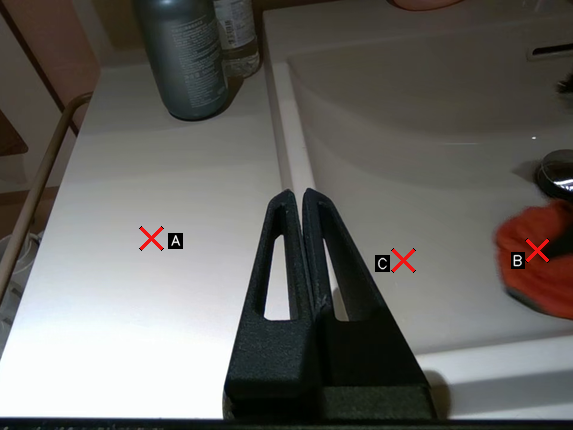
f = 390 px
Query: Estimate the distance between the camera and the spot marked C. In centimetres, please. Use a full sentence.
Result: Looking through the camera, the spot marked C is about 36.3 cm away.
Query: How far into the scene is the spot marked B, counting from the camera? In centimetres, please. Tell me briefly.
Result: The spot marked B sits 35.7 cm from the camera.
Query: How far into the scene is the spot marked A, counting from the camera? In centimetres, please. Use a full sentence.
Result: From where the picture was taken, the spot marked A is about 32.9 cm away.
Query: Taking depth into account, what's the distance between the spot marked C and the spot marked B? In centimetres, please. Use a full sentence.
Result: The distance of the spot marked C from the spot marked B is about 11.9 cm.
